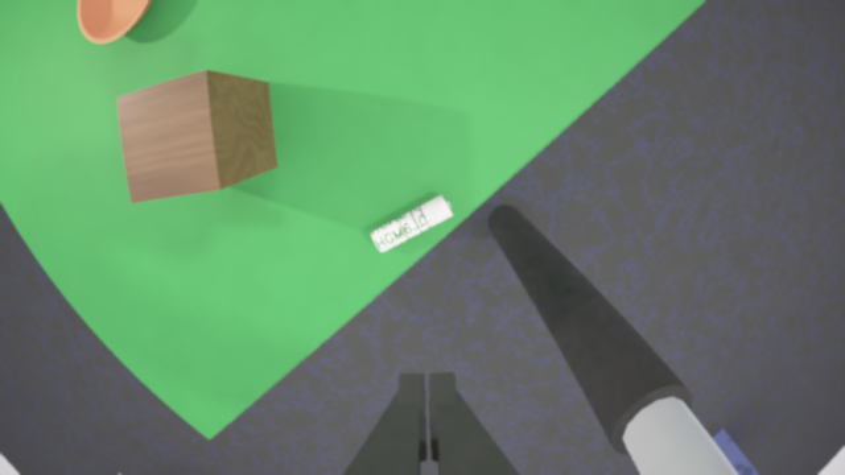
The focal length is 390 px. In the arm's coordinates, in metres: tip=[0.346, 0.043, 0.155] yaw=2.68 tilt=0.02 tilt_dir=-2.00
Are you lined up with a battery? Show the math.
Battery: at (412, 223)
Spot straight below the gripper: (423, 246)
Offset right in the image ≈ -0.006 m
Offset up in the image ≈ 0.019 m
Image right, in the arm's axes = (cos(yaw), sin(yaw)) = (cos(2.68), sin(2.68)) = (-0.895, 0.445)
Image up, in the arm's axes = (-sin(yaw), cos(yaw)) = (-0.445, -0.895)
Move = offset right × image right + offset up × image up = -0.006 × (-0.895, 0.445) + 0.019 × (-0.445, -0.895) = (-0.003, -0.020) m
New position = tip + move = (0.346, 0.043) + (-0.003, -0.020) = (0.343, 0.023) m
Length of the move = √((-0.003)² + (-0.020)²) = 0.02022 m
Lined up (within 0.02 m)? 0.02022 ≥ 0.02, so no
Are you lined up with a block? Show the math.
Block: at (196, 135)
Spot straight below the gripper: (423, 246)
Offset right in the image ≈ -0.102 m
Offset up in the image ≈ 0.082 m
Image right, in the arm's axes = (cos(yaw), sin(yaw)) = (cos(2.68), sin(2.68)) = (-0.895, 0.445)
Image up, in the arm's axes = (-sin(yaw), cos(yaw)) = (-0.445, -0.895)
Move = offset right × image right + offset up × image up = -0.102 × (-0.895, 0.445) + 0.082 × (-0.445, -0.895) = (0.055, -0.119) m
New position = tip + move = (0.346, 0.043) + (0.055, -0.119) = (0.401, -0.076) m
Length of the move = √(0.055² + (-0.119)²) = 0.131 m
Lined up (within 0.02 m)? 0.131 ≥ 0.02, so no
